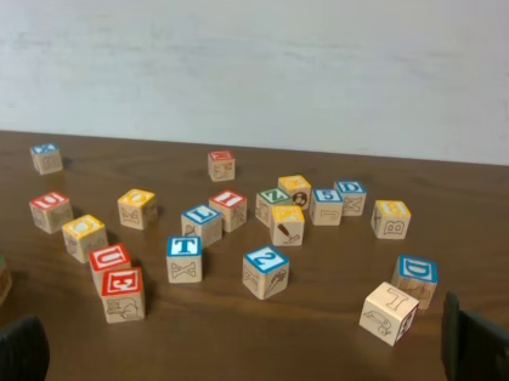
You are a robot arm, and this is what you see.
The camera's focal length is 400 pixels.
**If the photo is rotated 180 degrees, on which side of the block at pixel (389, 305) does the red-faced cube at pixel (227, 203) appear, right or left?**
right

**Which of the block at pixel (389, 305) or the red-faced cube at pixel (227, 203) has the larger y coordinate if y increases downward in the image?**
the block

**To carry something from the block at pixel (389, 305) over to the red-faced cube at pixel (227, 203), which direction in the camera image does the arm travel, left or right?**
left

